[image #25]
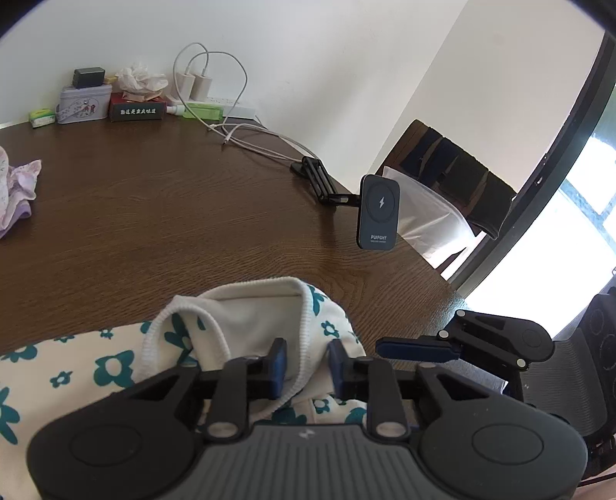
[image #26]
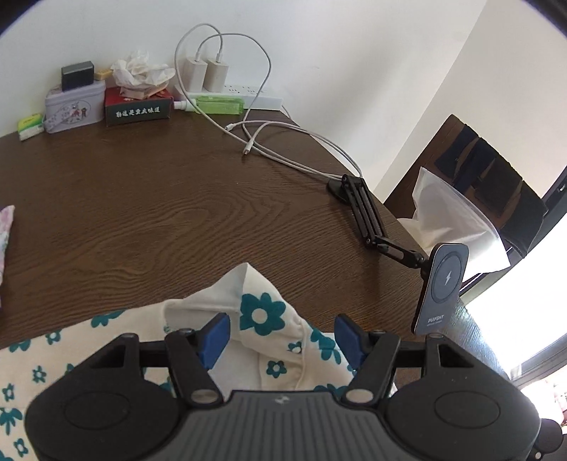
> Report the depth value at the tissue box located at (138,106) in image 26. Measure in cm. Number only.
31.1
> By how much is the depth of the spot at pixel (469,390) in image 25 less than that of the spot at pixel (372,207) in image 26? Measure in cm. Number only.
25.7
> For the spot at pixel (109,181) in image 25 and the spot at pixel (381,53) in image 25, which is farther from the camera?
spot at pixel (381,53) in image 25
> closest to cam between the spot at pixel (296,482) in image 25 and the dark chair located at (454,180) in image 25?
spot at pixel (296,482) in image 25
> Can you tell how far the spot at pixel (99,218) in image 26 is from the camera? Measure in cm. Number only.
20.9
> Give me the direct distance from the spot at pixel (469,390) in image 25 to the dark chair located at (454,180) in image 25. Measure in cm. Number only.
84.5
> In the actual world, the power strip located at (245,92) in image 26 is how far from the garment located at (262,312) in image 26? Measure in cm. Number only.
45.9
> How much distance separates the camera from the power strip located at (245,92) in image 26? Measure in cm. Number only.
44.2
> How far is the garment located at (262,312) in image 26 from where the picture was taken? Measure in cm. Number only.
15.7
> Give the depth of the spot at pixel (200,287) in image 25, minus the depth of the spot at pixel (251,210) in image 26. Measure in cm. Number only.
-5.8
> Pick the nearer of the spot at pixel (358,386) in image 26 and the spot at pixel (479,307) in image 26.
spot at pixel (358,386) in image 26
